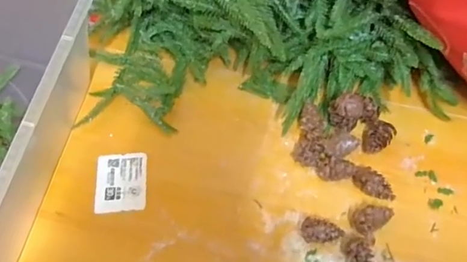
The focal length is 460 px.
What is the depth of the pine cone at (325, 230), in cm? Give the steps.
Edge pixels: (300, 230), (344, 231)
Actual span ≈ 3.8 cm
Span in the image = sqrt((344 - 300)^2 + (231 - 230)^2) = 44 px
Distance = focal length * actual span / span in the image = 460 * 3.8 / 44 = 39.7 cm
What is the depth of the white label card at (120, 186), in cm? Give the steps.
Edge pixels: (120, 154), (120, 212)
Actual span ≈ 5.6 cm
Span in the image = 212 - 154 = 58 px
Distance = focal length * actual span / span in the image = 460 * 5.6 / 58 = 44.4 cm
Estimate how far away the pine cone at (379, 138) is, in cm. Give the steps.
Edge pixels: (362, 133), (396, 133)
Actual span ≈ 3.2 cm
Span in the image = 396 - 362 = 34 px
Distance = focal length * actual span / span in the image = 460 * 3.2 / 34 = 43.3 cm
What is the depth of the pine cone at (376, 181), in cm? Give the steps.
Edge pixels: (354, 171), (395, 197)
Actual span ≈ 4.4 cm
Span in the image = sqrt((395 - 354)^2 + (197 - 171)^2) = 49 px
Distance = focal length * actual span / span in the image = 460 * 4.4 / 49 = 41.3 cm
